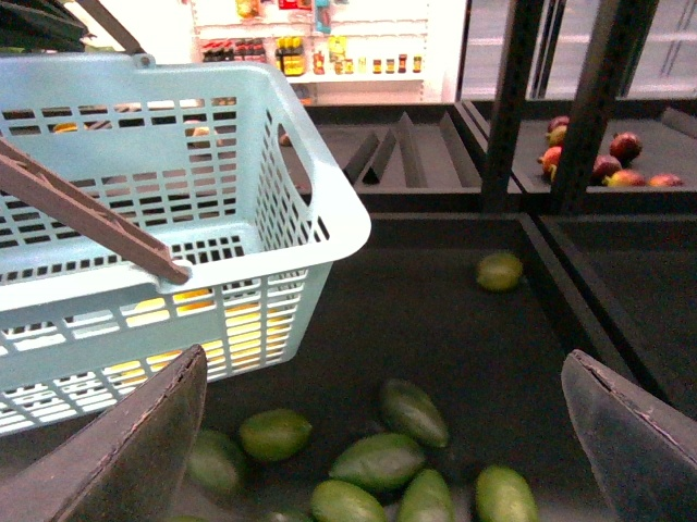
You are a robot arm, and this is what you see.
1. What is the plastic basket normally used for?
It is used for holding and carrying items.
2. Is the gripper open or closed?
The gripper is open.
3. Determine whether the spot at (236,141) or the basket at (316,206) is closer to the camera.
the basket at (316,206)
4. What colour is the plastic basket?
Pale blue-green
5. how far is it the basket at (316,206) to the spot at (604,370)
around 26.8 cm
